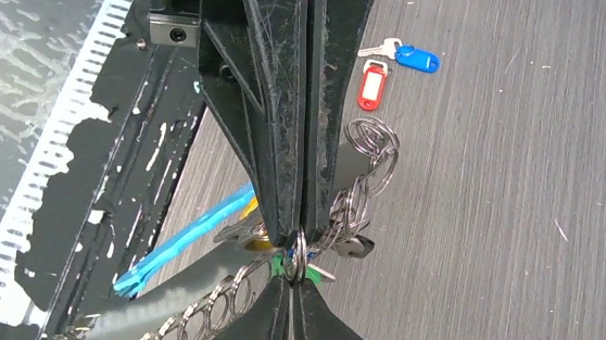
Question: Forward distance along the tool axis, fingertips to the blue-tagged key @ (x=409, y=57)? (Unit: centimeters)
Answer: Roughly 34.9 cm.

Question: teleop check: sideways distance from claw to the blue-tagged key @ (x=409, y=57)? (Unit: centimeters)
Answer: Right by 12.1 cm.

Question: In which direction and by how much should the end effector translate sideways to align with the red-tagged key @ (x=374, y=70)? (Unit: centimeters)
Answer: Right by 8.1 cm.

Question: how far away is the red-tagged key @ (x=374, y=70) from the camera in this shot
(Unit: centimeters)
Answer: Roughly 43.6 cm.

